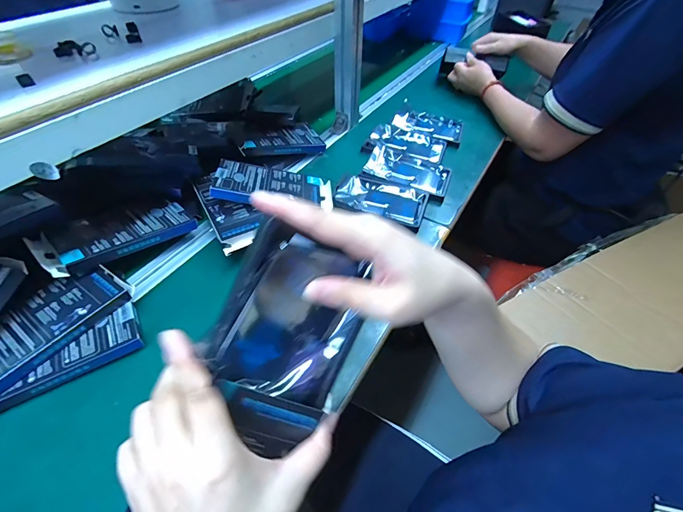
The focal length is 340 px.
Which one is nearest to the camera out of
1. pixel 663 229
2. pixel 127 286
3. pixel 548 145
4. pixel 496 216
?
pixel 127 286

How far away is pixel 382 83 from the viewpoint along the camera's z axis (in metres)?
1.150

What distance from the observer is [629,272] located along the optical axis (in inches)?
21.13

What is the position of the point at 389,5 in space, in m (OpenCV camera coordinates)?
(0.168, -0.881, 1.205)

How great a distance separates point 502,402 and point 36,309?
52.7 centimetres

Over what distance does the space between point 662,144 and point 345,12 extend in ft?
1.992

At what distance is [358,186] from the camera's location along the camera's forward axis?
0.614 meters

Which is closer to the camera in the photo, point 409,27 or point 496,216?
point 496,216

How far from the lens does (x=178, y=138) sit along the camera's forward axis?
598mm

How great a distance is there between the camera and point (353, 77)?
2.267ft

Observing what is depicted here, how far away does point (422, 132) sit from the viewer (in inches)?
29.21

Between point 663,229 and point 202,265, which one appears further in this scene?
point 663,229

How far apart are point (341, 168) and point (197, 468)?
21.49 inches

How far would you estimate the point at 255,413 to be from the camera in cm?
23.2

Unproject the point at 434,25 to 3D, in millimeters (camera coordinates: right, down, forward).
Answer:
(312, -774, 1150)

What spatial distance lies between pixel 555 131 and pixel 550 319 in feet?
1.201

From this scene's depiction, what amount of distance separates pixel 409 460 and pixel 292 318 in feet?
1.467

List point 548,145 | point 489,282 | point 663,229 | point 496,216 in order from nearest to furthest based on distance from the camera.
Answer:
point 663,229, point 548,145, point 496,216, point 489,282

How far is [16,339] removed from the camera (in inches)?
14.63

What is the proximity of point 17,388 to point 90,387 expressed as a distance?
6.2cm

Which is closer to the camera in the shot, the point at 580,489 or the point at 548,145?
the point at 580,489

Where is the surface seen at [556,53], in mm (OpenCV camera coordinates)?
(529, -498, 841)

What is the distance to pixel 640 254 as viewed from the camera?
56.3 centimetres
